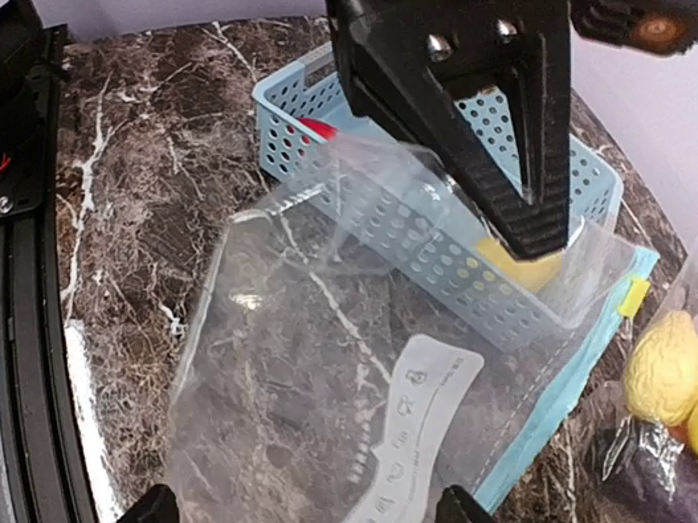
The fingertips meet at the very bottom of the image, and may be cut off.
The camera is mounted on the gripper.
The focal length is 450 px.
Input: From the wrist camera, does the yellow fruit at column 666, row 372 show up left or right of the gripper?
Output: Hmm, right.
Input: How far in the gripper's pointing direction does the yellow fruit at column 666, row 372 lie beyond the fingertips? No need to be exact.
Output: Roughly 13 cm.
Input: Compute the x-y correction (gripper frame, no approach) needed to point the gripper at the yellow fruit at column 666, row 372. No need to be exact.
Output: Go 25 cm right and 8 cm down.
